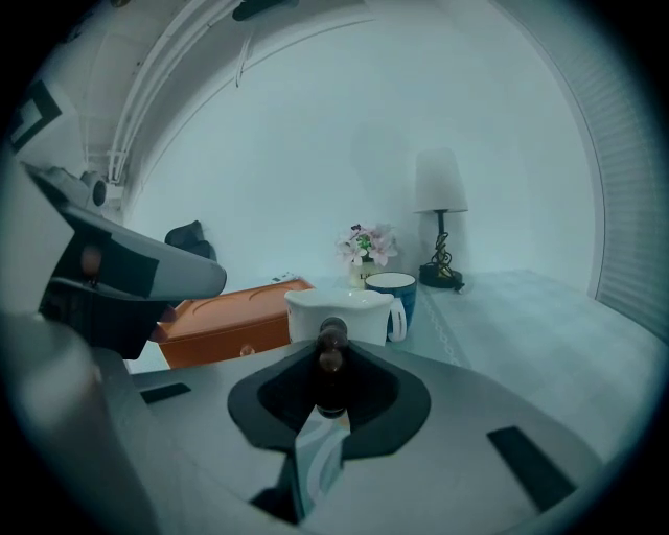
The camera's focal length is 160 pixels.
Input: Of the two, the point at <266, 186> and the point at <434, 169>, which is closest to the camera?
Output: The point at <434, 169>
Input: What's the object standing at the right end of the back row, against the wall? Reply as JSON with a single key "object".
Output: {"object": "table lamp"}
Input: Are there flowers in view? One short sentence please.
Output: Yes, there are pale pink flowers near the back wall.
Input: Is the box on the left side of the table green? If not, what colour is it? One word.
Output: Orange
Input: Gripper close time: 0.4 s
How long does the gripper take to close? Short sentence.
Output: The gripper takes 0.4 s to close.
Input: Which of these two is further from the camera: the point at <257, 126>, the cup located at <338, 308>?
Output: The point at <257, 126>
